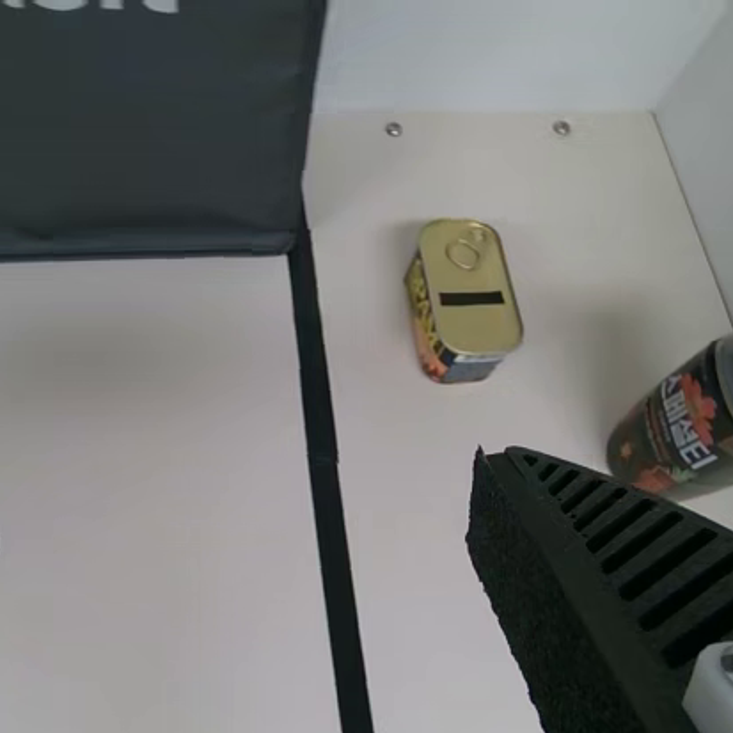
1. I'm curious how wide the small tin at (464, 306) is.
0.063 metres.
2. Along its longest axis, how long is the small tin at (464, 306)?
0.108 metres.
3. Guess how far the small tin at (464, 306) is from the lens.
0.434 metres.
